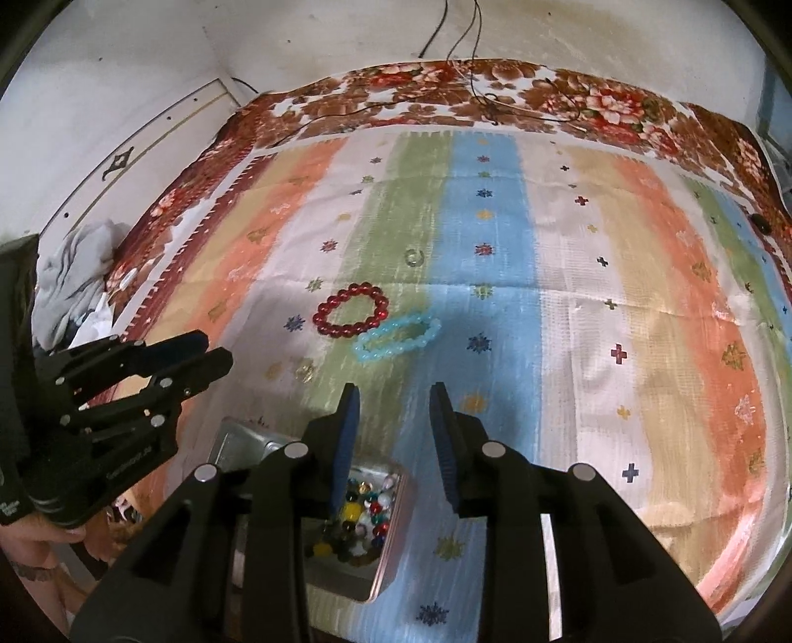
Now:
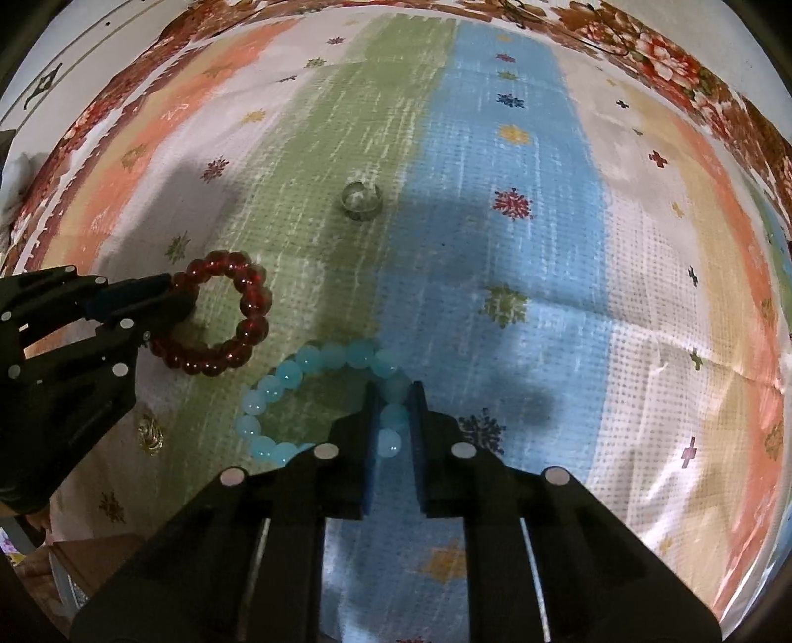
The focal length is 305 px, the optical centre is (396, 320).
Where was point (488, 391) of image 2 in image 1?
[479, 324]
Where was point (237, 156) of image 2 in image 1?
[342, 239]
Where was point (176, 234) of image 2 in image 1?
[311, 278]
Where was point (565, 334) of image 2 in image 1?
[514, 297]
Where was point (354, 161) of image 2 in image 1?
[407, 240]
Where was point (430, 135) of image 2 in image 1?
[442, 223]
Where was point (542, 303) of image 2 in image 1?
[500, 287]
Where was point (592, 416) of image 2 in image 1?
[535, 332]
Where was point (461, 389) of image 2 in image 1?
[467, 324]
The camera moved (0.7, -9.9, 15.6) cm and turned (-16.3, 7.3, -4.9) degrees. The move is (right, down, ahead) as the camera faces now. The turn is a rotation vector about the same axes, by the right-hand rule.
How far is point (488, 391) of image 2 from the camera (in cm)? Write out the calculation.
In image 1: (479, 324)
Lens distortion: small
Corrected for the turn = (479, 324) rotated by (16.3, -7.3, 4.9) degrees = (443, 242)
Shift in y = 242 - 391 = -149 px
Pixels from centre = 242 - 320 = -78 px
Depth = (focal length * move down - pixels from centre * move ahead) / shift = (305 * (-9.9) - (-78) * 15.6) / (-149) = (-3019.5 - (-1216.8)) / (-149) = -1802.7 / (-149) = 12.1 cm
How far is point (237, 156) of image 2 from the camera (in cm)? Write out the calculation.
In image 1: (342, 239)
Lens distortion: too large to triangulate
Depth by eye: about 16.5 cm
